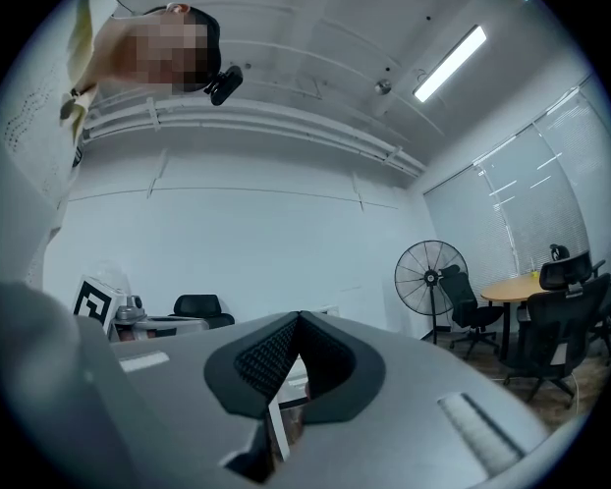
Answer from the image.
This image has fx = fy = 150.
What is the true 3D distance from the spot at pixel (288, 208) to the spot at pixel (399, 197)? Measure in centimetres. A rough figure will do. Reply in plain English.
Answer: Looks like 208 cm.
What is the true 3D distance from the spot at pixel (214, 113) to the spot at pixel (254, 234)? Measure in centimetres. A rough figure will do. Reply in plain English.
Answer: Looks like 129 cm.
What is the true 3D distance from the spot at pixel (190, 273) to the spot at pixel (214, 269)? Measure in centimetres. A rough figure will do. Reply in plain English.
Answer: Looks like 22 cm.
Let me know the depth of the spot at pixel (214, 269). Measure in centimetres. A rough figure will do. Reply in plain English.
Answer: The depth is 111 cm.
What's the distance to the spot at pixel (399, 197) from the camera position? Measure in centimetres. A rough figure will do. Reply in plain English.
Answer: 232 cm from the camera.
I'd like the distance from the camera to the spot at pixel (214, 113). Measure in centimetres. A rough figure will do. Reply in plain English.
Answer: Approximately 100 cm.
